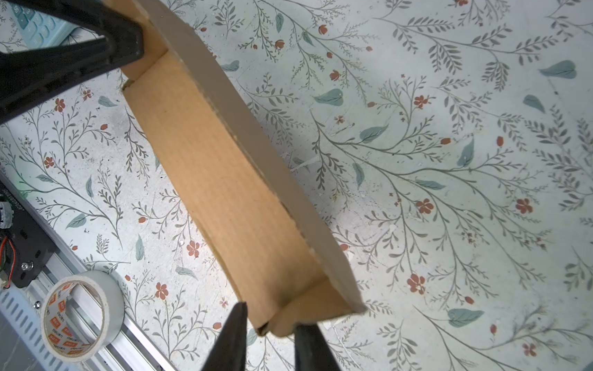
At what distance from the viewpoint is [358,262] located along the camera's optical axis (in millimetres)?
263

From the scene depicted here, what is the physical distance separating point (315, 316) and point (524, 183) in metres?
0.282

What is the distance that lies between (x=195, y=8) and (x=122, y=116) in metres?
0.168

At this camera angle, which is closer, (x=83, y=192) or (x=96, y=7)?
(x=96, y=7)

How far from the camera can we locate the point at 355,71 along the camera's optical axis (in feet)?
0.904

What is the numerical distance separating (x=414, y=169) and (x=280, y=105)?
164mm

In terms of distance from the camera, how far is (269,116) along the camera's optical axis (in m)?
0.279

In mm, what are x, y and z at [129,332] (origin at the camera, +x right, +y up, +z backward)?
(-211, -173, -273)

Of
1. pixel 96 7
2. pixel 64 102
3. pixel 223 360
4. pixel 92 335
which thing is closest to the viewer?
pixel 223 360

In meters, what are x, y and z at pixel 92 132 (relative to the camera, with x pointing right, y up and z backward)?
(-0.284, 0.068, -0.294)

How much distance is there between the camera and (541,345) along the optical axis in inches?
9.79

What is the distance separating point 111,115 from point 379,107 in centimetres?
34.6

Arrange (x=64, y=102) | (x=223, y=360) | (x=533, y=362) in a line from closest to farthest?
(x=223, y=360) → (x=533, y=362) → (x=64, y=102)

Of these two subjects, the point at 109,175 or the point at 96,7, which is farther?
the point at 109,175

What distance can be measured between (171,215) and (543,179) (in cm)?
40.3

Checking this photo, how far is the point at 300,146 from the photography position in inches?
10.80

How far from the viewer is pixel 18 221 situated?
0.283 meters

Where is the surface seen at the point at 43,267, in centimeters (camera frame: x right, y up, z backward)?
(-34.8, -10.5, -28.4)

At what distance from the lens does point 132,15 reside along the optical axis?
10.1 centimetres

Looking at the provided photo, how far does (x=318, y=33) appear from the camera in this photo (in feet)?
0.923

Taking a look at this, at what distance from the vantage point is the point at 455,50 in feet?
0.887

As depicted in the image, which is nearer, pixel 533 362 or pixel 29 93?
pixel 29 93

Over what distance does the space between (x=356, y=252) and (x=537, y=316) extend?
17.2 centimetres
